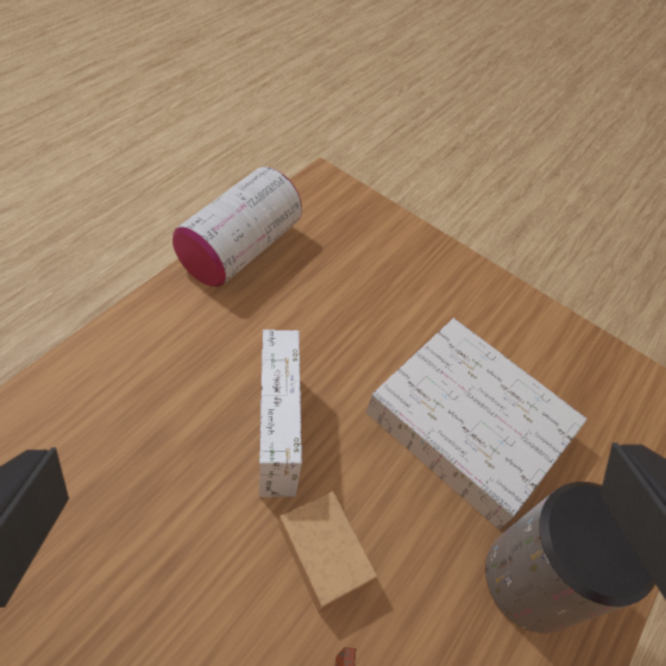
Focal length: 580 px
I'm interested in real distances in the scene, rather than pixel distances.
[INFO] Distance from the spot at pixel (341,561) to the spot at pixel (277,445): 3.7 in
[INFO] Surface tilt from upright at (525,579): 0 deg
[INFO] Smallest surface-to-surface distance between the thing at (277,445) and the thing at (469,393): 2.4 in
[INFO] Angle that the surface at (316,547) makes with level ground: 0 deg
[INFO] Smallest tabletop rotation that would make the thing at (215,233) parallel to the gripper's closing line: 53 deg
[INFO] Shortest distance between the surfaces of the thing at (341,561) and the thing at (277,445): 0.6 in
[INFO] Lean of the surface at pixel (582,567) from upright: 90 deg
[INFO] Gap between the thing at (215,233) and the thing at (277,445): 3.6 in
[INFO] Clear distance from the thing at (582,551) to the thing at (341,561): 3.4 in
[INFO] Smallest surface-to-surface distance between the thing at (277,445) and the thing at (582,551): 6.0 in
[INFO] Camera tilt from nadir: 35 deg
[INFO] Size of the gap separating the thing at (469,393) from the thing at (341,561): 3.1 in
